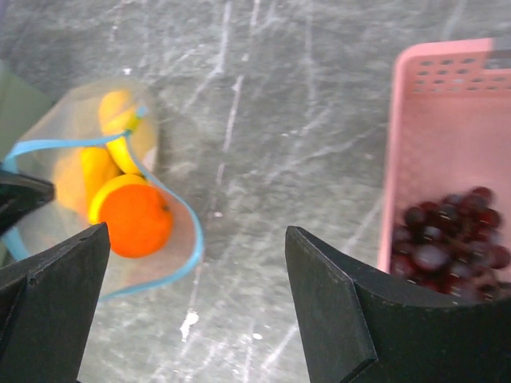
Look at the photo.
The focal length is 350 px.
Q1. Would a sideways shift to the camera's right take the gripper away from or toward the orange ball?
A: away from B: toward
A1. A

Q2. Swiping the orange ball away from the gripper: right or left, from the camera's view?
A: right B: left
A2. B

